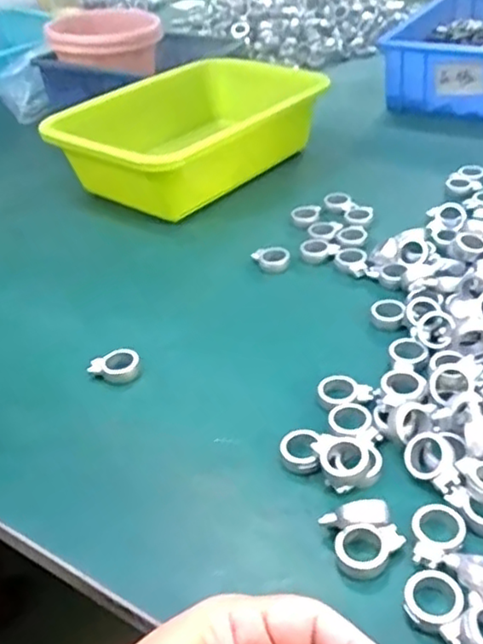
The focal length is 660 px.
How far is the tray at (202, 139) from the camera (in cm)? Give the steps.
Edge pixels: (77, 178), (330, 82)
Physical span ≈ 28.8 cm
Span in the image = √((330 - 77)² + (178 - 82)²) = 271 px
Distance from the camera = focal length × physical span / span in the image = 660 × 28.8 / 271 = 70.1 cm
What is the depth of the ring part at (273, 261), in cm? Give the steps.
Edge pixels: (251, 256), (290, 256)
Physical span ≈ 3.3 cm
Span in the image = 290 - 251 = 39 px
Distance from the camera = focal length × physical span / span in the image = 660 × 3.3 / 39 = 55.8 cm
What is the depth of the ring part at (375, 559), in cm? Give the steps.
Edge pixels: (333, 541), (405, 541)
Physical span ≈ 3.5 cm
Span in the image = 405 - 333 = 72 px
Distance from the camera = focal length × physical span / span in the image = 660 × 3.5 / 72 = 32.1 cm
